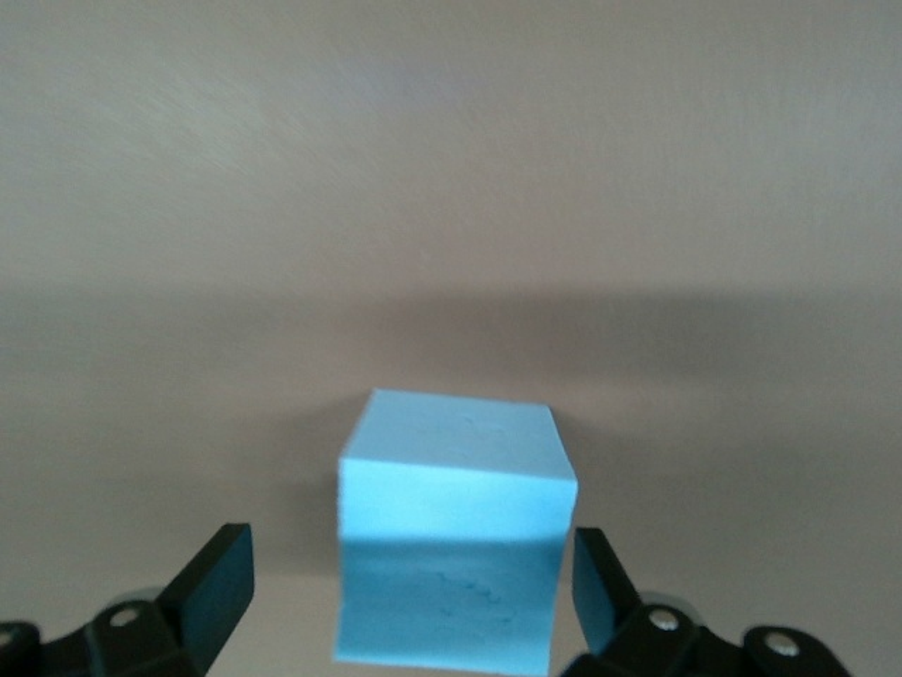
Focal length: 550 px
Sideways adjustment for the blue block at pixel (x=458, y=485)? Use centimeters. 1.2 cm to the right
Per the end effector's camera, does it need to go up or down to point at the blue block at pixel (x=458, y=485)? up
